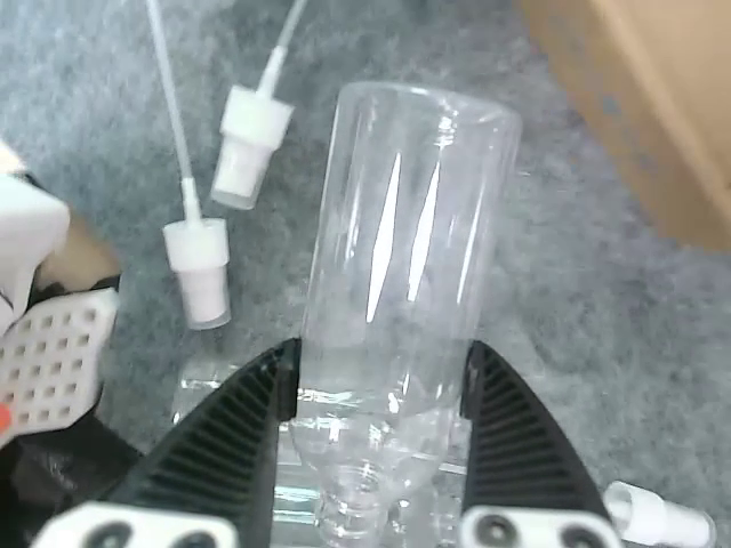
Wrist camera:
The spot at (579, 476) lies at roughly 3.5 inches from the camera.
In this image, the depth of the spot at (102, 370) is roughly 8.8 inches.
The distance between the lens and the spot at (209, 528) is 2.9 inches.
